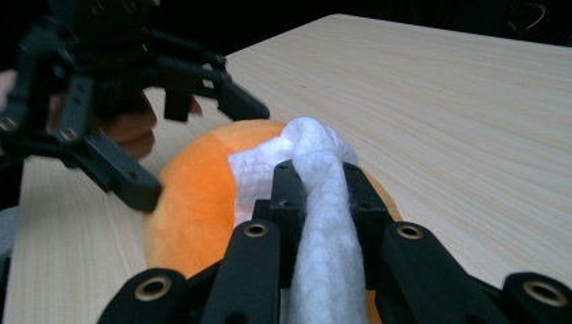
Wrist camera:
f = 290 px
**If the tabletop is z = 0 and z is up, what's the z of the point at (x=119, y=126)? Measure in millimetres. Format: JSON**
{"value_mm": 94}

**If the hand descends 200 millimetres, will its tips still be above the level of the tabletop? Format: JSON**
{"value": false}

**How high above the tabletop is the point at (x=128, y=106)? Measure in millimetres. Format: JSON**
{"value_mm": 101}

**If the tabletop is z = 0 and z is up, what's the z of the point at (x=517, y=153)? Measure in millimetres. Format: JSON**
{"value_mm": 0}

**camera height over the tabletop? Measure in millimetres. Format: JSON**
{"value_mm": 178}

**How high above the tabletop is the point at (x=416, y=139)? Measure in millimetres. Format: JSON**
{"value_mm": 0}

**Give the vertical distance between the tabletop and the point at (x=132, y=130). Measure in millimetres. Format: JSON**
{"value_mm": 87}

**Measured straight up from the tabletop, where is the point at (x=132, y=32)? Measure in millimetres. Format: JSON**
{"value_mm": 139}

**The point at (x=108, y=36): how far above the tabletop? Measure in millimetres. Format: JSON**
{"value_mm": 142}

